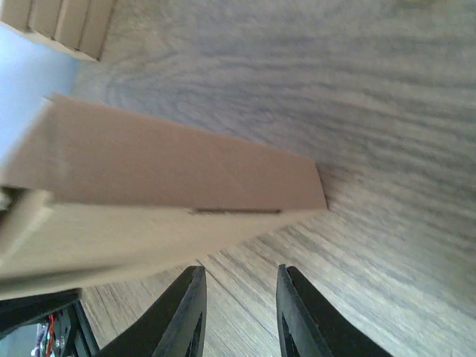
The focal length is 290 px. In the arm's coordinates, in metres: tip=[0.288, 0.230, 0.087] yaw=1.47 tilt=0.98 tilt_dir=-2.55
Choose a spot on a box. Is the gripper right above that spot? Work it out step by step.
Box: at (124, 195)
Spot straight below the gripper: (342, 273)
Error right in the image ~ -0.002 m
Error up in the image ~ 0.023 m
Image right, in the arm's axes = (cos(yaw), sin(yaw)) = (cos(1.47), sin(1.47)) = (0.101, 0.995)
Image up, in the arm's axes = (-sin(yaw), cos(yaw)) = (-0.995, 0.101)
Move = error right * image right + error up * image up = -0.002 * (0.101, 0.995) + 0.023 * (-0.995, 0.101) = (-0.023, 0.000) m
Goal = tip + move = (0.288, 0.230) + (-0.023, 0.000) = (0.265, 0.230) m
Distance to move = sqrt((-0.023)**2 + 0.000**2) = 0.023 m
Lined up (within 0.02 m)? 0.023 >= 0.02, so no
